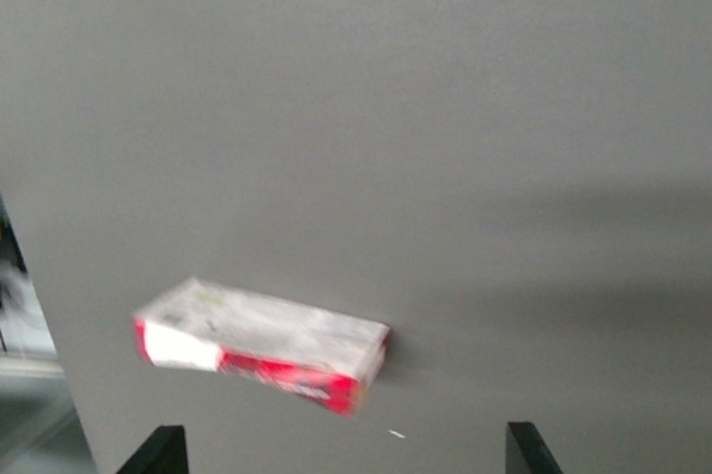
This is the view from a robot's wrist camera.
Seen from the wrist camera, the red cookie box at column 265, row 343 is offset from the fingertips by 9 cm to the left.
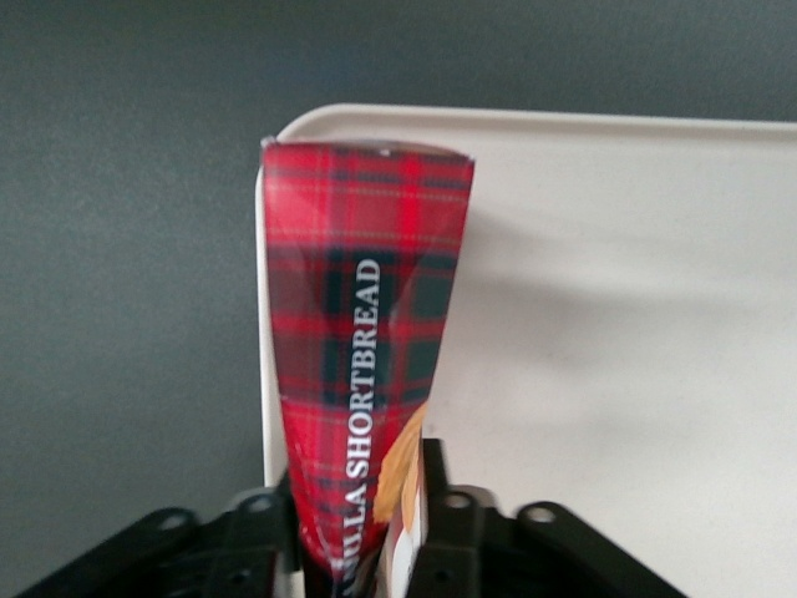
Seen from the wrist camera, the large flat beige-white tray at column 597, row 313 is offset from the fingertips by 10 cm to the right.
